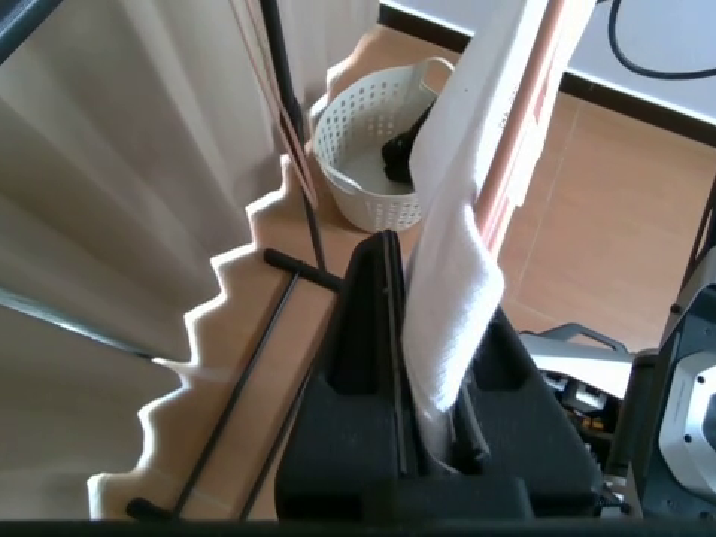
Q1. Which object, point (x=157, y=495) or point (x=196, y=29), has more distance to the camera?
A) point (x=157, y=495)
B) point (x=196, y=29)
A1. A)

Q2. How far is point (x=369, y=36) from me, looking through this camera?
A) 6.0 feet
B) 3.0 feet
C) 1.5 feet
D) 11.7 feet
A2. A)

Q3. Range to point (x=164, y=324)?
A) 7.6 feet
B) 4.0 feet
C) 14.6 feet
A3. B)

